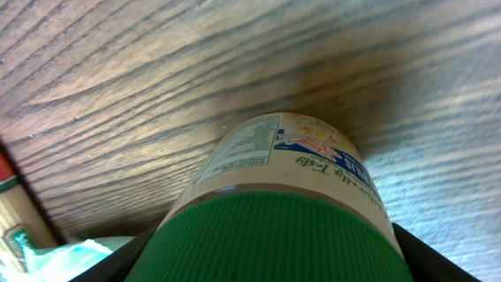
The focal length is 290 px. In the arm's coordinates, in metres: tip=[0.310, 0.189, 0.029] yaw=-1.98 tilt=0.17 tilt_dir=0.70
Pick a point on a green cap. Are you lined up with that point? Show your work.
Green cap: at (252, 241)
Spot straight below the gripper: (293, 179)
Error right in the picture ≈ 0.000 m
Error up in the picture ≈ 0.027 m (measured parallel to the ground, though from here the point appears below the landing spot)
Picture right, in the arm's axes = (cos(yaw), sin(yaw)) = (cos(-1.98), sin(-1.98)) = (-0.398, -0.917)
Picture up, in the arm's axes = (-sin(yaw), cos(yaw)) = (0.917, -0.398)
Move = error right · picture right + error up · picture up = 0.000 · (-0.398, -0.917) + 0.027 · (0.917, -0.398) = (0.025, -0.011) m
Target = tip + move = (0.310, 0.189) + (0.025, -0.011) = (0.335, 0.178) m
Length of the move = √(0.025² + (-0.011)²) = 0.027 m
Lined up (within 0.02 m)? 0.027 ≥ 0.02, so no
